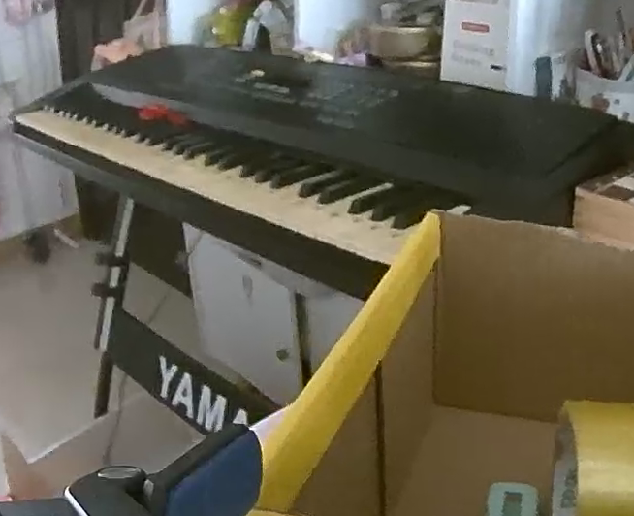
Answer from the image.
**the depth at the spot at pixel (7, 223)?**
Around 2.38 m

**I'd like the distance from the camera to the spot at pixel (428, 112).**
Around 0.78 m

**Which is farther out, the spot at pixel (103, 29) or the spot at pixel (205, 183)?**
The spot at pixel (103, 29)

**Compare the spot at pixel (110, 348) with the spot at pixel (36, 16): which one is closer to the camera?**
The spot at pixel (110, 348)

**The spot at pixel (7, 223) to the spot at pixel (1, 162), how far?**
Around 0.21 m

**From the camera, how far is the spot at pixel (1, 162)?**
Around 2.31 m

**How far apart, point to point, are the spot at pixel (36, 16) and the spot at pixel (103, 29)?**
Around 0.36 m

**Distance, the spot at pixel (205, 183) to the spot at pixel (428, 112)?**
Around 0.26 m

